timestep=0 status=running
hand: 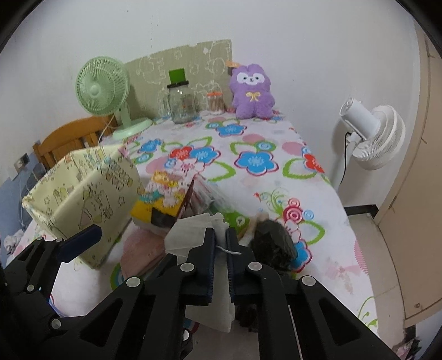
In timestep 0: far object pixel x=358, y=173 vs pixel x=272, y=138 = pixel x=358, y=173
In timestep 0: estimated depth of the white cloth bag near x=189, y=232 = 13.3 cm
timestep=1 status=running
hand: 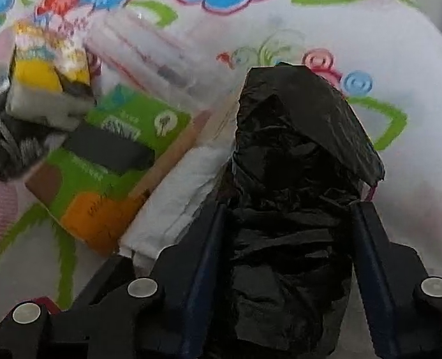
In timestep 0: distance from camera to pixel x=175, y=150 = 39.4 cm
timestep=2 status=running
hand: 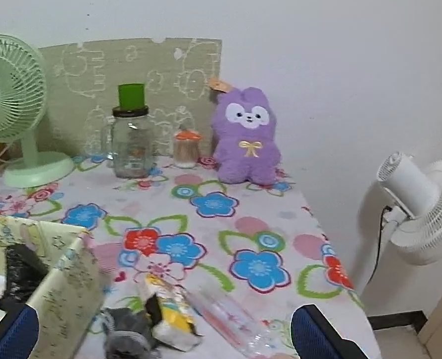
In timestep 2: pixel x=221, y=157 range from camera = 61.6 cm
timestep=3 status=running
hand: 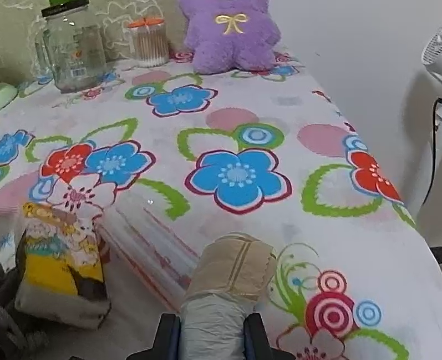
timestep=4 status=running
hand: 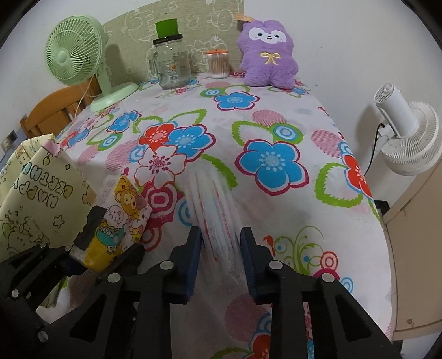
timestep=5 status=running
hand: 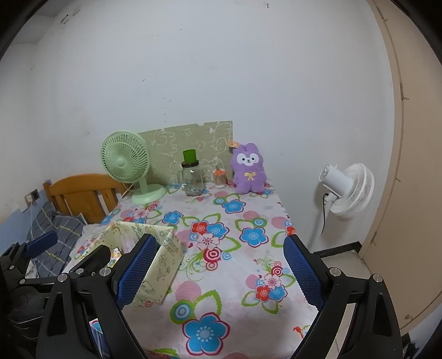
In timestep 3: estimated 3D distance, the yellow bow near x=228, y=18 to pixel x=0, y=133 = 34.9 cm
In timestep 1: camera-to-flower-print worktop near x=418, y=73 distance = 18.4 cm
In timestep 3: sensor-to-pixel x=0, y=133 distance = 39.7 cm
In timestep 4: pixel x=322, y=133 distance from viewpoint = 22.3 cm
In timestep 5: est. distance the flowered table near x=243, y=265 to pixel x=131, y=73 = 90.5 cm
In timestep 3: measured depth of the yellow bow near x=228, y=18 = 44.7 cm
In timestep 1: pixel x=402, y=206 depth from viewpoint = 14.8 cm
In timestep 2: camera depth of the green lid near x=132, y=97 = 55.2 cm
